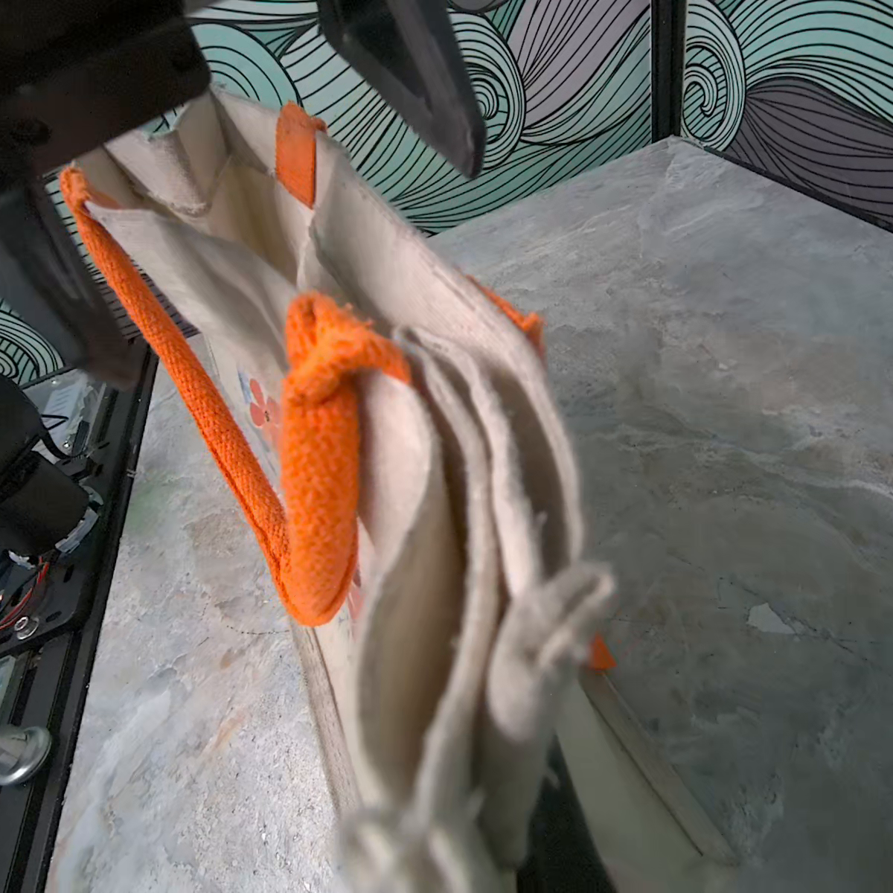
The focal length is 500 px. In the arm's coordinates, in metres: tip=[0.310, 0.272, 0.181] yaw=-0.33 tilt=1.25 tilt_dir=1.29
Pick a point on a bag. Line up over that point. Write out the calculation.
Bag: at (424, 528)
Where the gripper would land: (559, 872)
Offset right in the picture ≈ -0.001 m
Offset up in the picture ≈ 0.010 m
Picture right, in the arm's axes = (cos(yaw), sin(yaw)) = (cos(-0.33), sin(-0.33)) = (0.946, -0.324)
Picture up, in the arm's axes = (-sin(yaw), cos(yaw)) = (0.324, 0.946)
Move = offset right × picture right + offset up × picture up = -0.001 × (0.946, -0.324) + 0.010 × (0.324, 0.946) = (0.002, 0.010) m
Target = tip + move = (0.310, 0.272) + (0.002, 0.010) = (0.312, 0.282) m
Length of the move = √(0.002² + 0.010²) = 0.010 m
Lined up before the move (within 0.02 m)? 0.010 < 0.02, so yes
